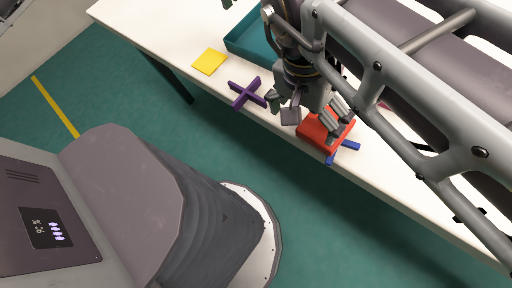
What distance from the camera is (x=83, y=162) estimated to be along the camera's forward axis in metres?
0.350

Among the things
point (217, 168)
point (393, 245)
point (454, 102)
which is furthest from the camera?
point (217, 168)

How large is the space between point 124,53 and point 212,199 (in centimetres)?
250.0

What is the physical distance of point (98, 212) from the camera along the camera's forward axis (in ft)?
0.990

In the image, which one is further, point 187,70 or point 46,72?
point 46,72

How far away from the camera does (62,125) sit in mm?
1887

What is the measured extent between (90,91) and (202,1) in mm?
1962

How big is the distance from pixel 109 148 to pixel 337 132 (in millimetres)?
398

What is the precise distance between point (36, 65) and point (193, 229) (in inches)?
140.73

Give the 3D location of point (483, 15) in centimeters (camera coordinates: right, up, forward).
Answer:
(12.0, 6.8, 10.1)

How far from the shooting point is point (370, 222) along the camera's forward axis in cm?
102.7

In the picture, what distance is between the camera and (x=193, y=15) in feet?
2.417

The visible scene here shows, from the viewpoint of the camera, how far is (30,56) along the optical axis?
2.344 metres

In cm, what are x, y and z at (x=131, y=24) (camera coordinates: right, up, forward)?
(-52.3, 50.2, 80.8)

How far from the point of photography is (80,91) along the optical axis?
204.6 cm

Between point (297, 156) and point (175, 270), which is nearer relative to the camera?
point (175, 270)

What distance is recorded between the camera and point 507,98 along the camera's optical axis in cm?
8.6

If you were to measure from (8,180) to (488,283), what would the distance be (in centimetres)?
156.9

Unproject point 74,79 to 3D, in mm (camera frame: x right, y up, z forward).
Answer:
(-2037, 724, 2160)

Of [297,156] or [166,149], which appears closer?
[297,156]

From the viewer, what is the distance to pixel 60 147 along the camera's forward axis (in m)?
1.768

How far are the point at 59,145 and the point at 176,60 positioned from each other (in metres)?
1.941

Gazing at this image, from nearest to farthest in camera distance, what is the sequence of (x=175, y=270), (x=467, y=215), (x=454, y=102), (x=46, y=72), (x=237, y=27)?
1. (x=454, y=102)
2. (x=467, y=215)
3. (x=175, y=270)
4. (x=237, y=27)
5. (x=46, y=72)
